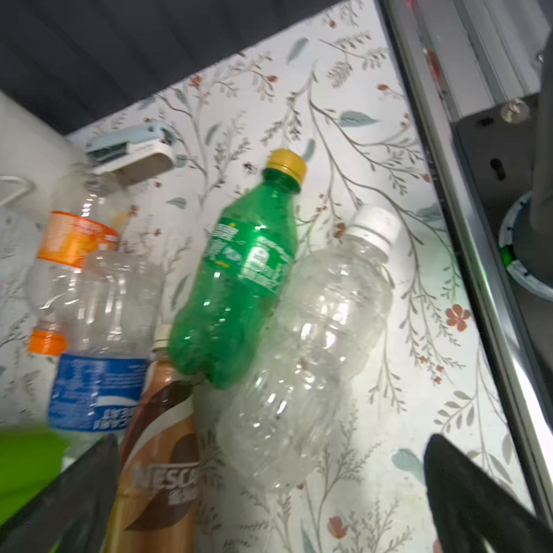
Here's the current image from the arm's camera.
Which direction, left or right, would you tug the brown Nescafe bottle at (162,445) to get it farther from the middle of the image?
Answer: Left.
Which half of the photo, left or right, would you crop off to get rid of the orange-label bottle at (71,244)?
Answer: Left.
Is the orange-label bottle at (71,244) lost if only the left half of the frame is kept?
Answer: No.
